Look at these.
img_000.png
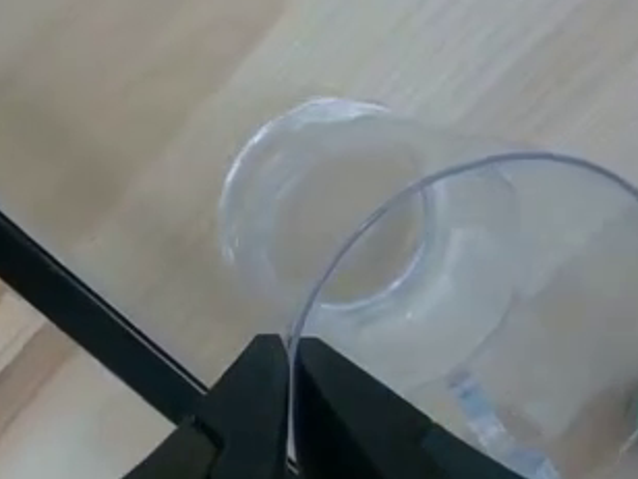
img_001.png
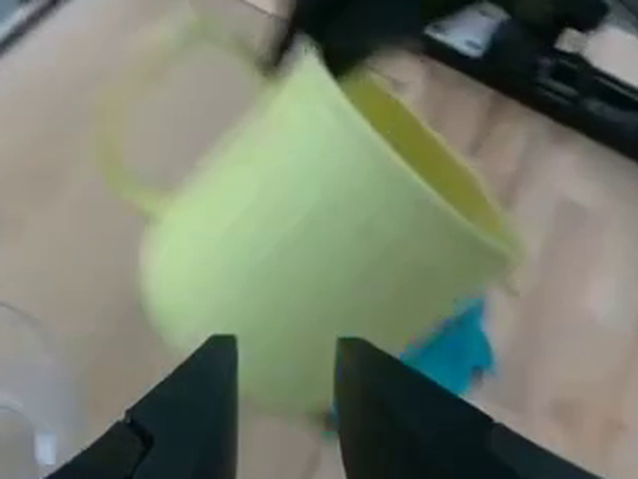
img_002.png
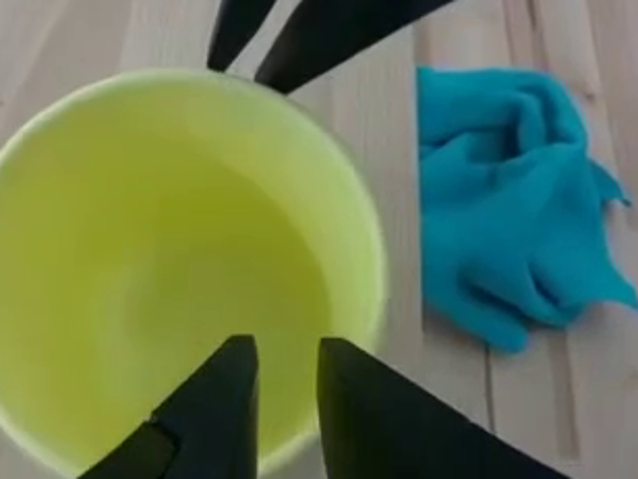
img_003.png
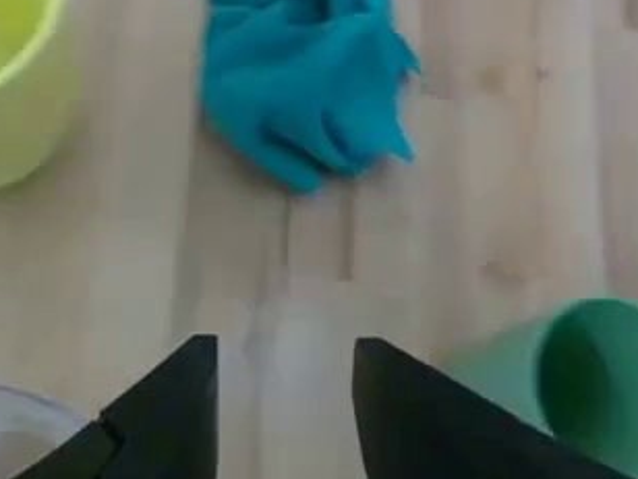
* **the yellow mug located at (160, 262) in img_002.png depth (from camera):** 17.9 centimetres.
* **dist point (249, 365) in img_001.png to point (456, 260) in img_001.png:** 6.2 centimetres.
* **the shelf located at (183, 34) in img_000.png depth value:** 18.3 centimetres.
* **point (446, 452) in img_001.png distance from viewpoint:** 7.0 centimetres.
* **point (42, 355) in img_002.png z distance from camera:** 13.8 centimetres.
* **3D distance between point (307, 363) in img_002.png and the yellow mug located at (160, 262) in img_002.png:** 5.1 centimetres.
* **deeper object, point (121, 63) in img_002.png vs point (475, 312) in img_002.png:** Point (475, 312) in img_002.png.
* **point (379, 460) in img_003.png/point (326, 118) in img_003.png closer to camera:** Point (379, 460) in img_003.png.
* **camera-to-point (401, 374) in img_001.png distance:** 9.2 centimetres.
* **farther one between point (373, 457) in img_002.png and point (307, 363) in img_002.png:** Point (307, 363) in img_002.png.
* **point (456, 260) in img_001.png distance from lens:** 16.9 centimetres.
